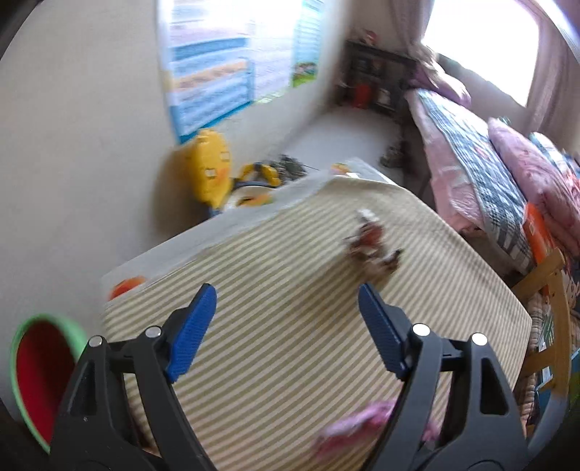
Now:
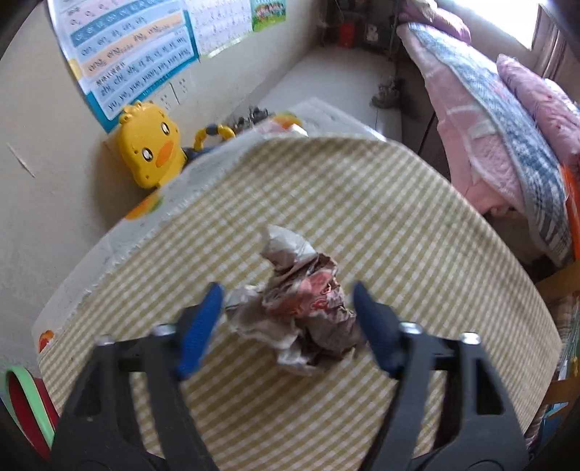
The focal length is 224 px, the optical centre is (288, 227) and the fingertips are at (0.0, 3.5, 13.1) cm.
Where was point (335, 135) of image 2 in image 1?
[373, 180]
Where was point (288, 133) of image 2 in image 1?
[347, 176]
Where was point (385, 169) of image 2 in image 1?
[399, 201]
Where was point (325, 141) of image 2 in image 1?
[368, 183]
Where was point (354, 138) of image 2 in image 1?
[383, 183]
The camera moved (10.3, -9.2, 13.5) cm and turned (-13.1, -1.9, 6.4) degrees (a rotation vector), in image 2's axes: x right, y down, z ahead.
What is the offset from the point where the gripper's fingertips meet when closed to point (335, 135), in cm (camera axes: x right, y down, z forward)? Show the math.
In image 1: (373, 180)
Lens distortion: too large to triangulate
Estimated depth: about 21.0 cm
Right of the camera: about 4.8 cm
Down from the camera: about -9.3 cm
From the fingertips = (right, down, depth) - fingertips = (4.8, -9.3, 21.0) - (0.0, 3.5, 13.1) = (4.8, -12.8, 7.9) cm
Is that point where the fingertips would close? no
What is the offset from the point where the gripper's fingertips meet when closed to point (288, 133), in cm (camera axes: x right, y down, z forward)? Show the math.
In image 1: (347, 176)
Lens distortion: too large to triangulate
Estimated depth: about 21.4 cm
Right of the camera: about 0.0 cm
Down from the camera: about -9.6 cm
From the fingertips = (right, down, depth) - fingertips = (0.0, -9.6, 21.4) - (0.0, 3.5, 13.1) = (0.0, -13.1, 8.3) cm
Is that point where the fingertips would close? no
